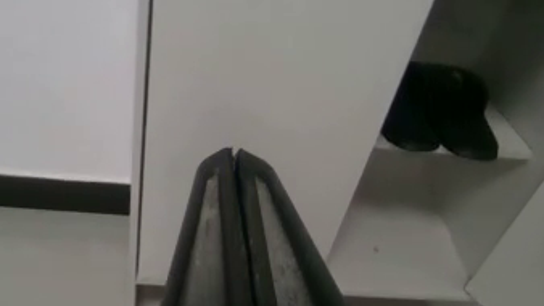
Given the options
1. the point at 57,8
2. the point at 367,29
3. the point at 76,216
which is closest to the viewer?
the point at 367,29

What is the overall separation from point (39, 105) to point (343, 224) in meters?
0.492

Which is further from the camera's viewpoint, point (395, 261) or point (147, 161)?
point (395, 261)

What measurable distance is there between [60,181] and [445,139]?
0.579 metres

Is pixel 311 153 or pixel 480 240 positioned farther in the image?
pixel 480 240

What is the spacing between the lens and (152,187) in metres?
0.526

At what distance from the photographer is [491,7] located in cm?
78.2

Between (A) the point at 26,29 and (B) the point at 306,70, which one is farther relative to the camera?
(A) the point at 26,29

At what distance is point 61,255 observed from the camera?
0.790m

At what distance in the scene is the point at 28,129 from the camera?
2.554 feet

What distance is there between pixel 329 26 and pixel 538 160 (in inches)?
14.53

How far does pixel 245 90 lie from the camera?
18.93 inches

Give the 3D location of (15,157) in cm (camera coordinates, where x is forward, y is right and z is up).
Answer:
(80.1, -41.4, -0.5)

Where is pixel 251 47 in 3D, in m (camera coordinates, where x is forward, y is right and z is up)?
(0.456, -0.019, 0.089)

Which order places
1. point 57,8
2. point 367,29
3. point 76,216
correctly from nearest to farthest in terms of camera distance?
point 367,29, point 57,8, point 76,216

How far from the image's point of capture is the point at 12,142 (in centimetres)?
78.7

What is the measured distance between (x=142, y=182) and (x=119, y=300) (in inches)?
12.70

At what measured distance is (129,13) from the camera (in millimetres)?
695

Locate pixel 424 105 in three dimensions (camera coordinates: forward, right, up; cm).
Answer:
(70.1, 18.7, 5.8)

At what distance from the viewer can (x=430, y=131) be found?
26.22 inches

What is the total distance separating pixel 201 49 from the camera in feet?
1.465

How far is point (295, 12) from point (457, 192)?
0.504 meters

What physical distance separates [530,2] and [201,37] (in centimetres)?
49.0
